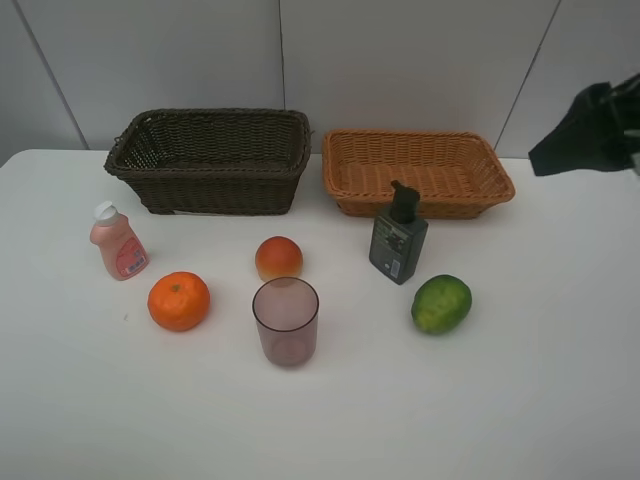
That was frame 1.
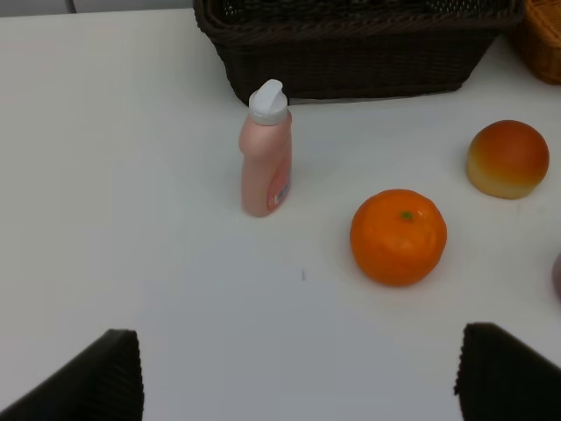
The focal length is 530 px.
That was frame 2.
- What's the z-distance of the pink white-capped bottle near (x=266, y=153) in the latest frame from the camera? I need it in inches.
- 15.6 inches
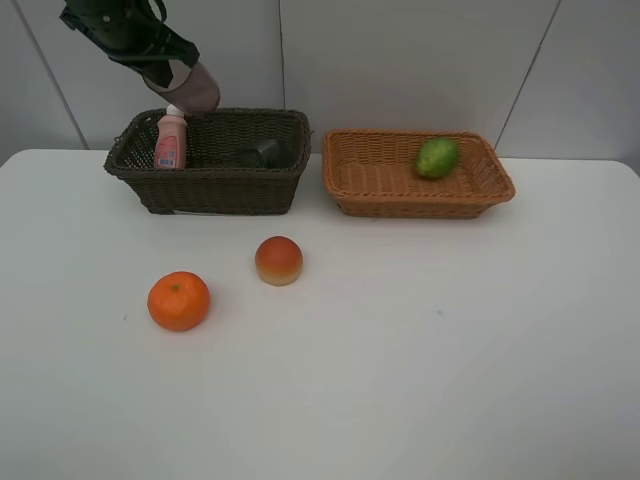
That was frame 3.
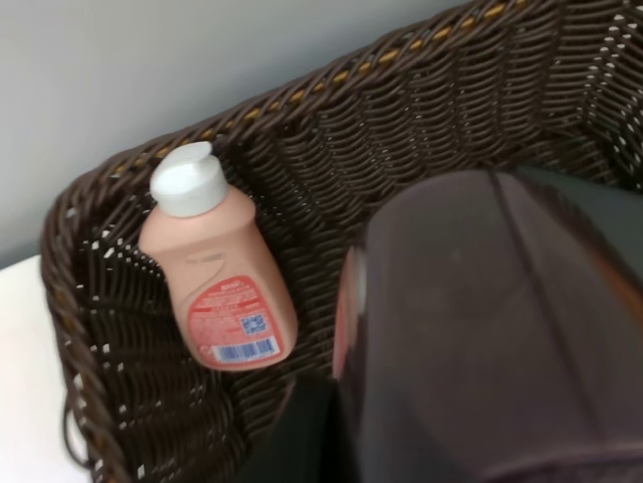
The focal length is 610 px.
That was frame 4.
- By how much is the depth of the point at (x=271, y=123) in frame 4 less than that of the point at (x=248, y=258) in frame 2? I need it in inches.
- 7.0 inches
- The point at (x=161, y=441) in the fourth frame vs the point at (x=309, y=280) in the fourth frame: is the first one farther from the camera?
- No
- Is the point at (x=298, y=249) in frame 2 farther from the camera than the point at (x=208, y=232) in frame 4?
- Yes
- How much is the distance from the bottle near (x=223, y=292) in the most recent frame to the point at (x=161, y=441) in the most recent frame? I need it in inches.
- 2.6 inches
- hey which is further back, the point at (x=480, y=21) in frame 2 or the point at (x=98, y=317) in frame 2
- The point at (x=480, y=21) in frame 2
